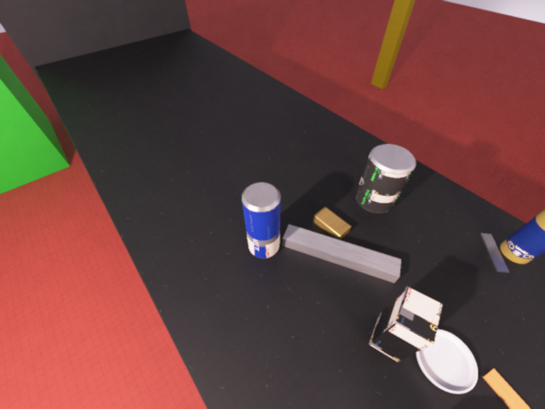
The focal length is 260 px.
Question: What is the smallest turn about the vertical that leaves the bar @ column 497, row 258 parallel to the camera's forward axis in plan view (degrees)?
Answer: 8

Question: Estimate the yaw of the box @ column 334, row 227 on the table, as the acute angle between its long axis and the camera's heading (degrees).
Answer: 41

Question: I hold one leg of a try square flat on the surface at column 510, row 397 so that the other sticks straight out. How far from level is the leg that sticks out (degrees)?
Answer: 89

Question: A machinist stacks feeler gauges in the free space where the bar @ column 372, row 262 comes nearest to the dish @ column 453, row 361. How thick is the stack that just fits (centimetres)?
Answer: 7.5

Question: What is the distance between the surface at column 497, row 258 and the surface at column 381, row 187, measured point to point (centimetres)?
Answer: 22.2

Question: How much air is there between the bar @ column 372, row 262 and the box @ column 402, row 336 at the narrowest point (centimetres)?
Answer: 5.7

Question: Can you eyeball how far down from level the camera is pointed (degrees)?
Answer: 51

